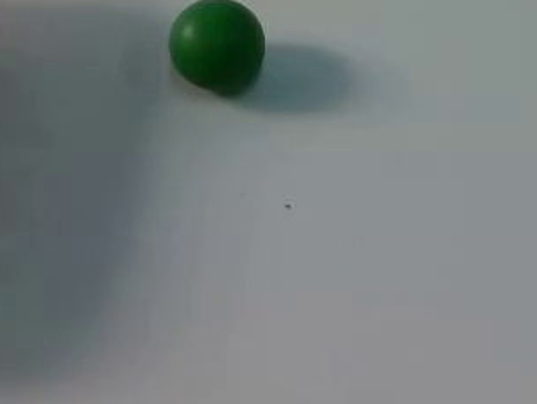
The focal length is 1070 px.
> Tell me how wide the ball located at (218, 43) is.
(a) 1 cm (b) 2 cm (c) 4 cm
(c) 4 cm
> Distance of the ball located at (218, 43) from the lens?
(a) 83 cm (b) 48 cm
(b) 48 cm
